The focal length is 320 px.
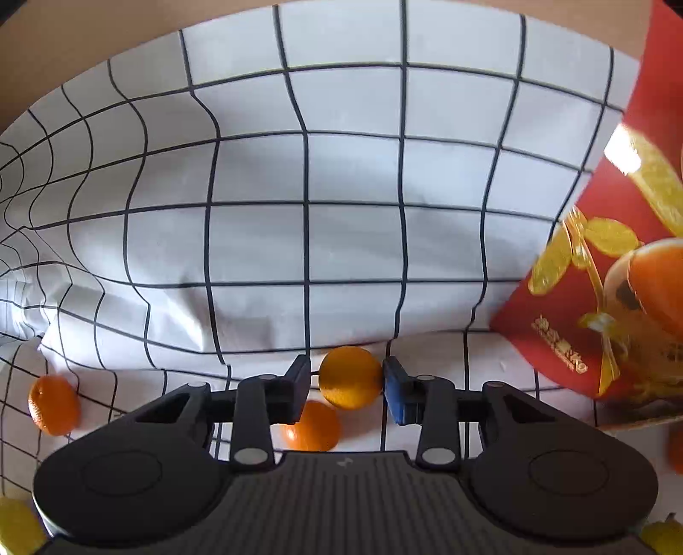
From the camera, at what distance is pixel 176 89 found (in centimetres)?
11.8

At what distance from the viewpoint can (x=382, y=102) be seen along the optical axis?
4.81 inches

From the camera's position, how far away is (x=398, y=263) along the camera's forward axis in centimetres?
15.7

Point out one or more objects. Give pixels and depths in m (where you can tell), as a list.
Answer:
- small yellow-orange fruit (350,376): 0.138 m
- orange (53,405)
- checked cloth (298,192): 0.151 m

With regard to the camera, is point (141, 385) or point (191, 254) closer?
point (191, 254)

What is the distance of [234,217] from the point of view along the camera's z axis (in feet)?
0.466

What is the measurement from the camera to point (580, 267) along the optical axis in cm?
10.6

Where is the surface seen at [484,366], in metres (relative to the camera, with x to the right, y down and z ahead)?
(0.084, 0.048, 0.177)

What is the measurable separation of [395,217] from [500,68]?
91 mm

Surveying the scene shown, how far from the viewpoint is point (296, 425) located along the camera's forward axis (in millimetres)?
146

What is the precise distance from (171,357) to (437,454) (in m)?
0.164

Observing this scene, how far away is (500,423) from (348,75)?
13.5 centimetres

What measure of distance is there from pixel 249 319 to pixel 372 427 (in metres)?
0.090

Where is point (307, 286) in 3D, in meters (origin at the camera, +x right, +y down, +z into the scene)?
(-0.019, -0.001, 0.153)

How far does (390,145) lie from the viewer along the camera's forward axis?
0.467 feet

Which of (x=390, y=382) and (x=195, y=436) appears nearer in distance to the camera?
(x=195, y=436)

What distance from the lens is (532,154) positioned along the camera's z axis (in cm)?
12.9

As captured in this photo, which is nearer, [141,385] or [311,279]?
[311,279]
